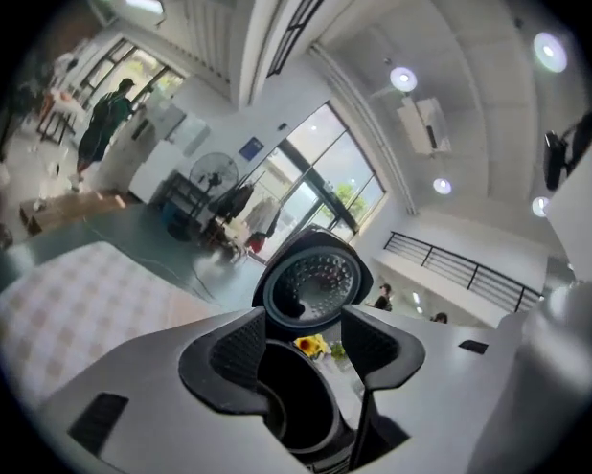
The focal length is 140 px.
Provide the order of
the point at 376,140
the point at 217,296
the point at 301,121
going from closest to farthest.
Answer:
the point at 217,296 → the point at 301,121 → the point at 376,140

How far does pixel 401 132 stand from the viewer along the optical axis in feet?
10.752

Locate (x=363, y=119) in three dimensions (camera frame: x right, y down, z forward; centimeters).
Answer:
(172.3, -309.5, 294.9)

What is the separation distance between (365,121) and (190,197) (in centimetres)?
444.0

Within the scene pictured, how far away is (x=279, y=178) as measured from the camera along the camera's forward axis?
318.5cm

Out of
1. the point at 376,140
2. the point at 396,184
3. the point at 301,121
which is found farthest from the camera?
the point at 396,184

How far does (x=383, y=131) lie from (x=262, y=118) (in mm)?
3108

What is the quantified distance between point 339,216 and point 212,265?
3462mm

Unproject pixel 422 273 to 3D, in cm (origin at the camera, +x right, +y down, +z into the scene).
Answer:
(369.7, 107.7, 333.4)

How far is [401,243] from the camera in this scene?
14.415 ft

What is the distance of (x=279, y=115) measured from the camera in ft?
8.259

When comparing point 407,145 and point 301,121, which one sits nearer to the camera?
point 301,121

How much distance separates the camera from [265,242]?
3.536 metres

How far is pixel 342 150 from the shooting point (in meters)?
3.540

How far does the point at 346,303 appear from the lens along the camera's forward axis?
34.4 cm

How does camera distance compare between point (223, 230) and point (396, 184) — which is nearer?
point (223, 230)

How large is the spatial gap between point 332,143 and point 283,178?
1.691 meters

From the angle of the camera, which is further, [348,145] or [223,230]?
[348,145]

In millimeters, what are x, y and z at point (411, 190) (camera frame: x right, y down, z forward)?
(4303, -1777, 4403)

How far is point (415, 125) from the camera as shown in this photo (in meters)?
2.370

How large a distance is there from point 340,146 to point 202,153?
10.890ft

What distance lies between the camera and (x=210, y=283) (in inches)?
65.52

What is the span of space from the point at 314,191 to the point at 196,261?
300.8cm
